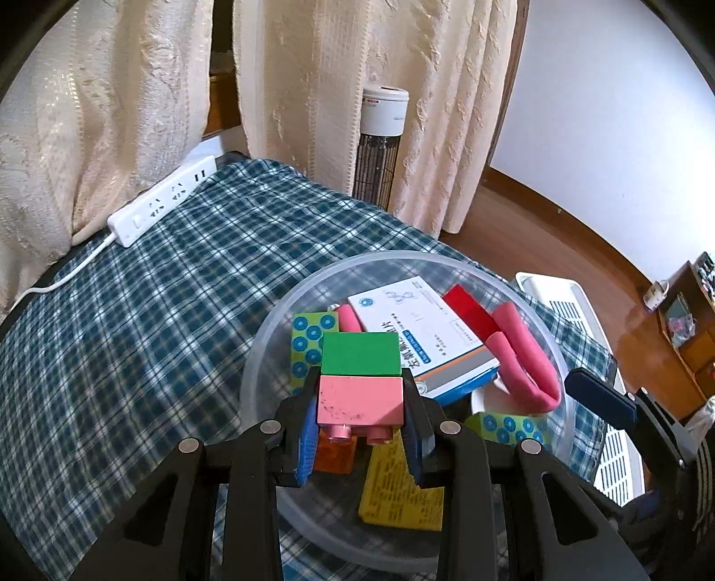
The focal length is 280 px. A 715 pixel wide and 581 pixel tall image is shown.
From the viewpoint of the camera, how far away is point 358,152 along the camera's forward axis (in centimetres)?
50.6

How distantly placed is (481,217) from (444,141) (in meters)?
0.964

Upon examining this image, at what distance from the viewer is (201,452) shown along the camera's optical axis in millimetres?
64

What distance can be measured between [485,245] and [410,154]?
1.032 metres

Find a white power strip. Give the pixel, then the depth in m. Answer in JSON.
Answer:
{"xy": [161, 206], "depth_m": 0.284}

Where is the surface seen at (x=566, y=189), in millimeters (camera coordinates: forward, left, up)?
(1679, -1751, 958)

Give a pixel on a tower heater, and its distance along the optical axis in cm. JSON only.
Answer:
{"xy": [382, 143], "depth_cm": 49.8}

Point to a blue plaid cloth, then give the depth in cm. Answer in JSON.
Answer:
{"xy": [148, 313], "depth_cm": 20.1}

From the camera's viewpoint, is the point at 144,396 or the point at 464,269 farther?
the point at 464,269

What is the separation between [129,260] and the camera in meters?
0.243

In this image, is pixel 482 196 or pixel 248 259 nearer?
pixel 248 259

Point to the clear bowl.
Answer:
(268, 331)

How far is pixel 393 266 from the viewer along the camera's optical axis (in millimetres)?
217

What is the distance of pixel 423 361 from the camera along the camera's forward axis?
0.157 metres

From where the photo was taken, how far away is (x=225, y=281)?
231 mm

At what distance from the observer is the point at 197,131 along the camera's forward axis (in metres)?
0.267

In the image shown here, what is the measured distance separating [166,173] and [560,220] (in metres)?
2.660

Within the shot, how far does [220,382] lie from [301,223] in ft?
0.616

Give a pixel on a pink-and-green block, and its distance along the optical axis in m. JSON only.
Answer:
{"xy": [360, 380], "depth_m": 0.101}

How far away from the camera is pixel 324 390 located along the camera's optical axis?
0.323ft

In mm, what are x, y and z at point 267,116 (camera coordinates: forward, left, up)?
(400, 168, 342)

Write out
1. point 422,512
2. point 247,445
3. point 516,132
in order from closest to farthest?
point 247,445
point 422,512
point 516,132

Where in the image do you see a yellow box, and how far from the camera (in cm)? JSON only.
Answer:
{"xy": [398, 487], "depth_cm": 11.1}
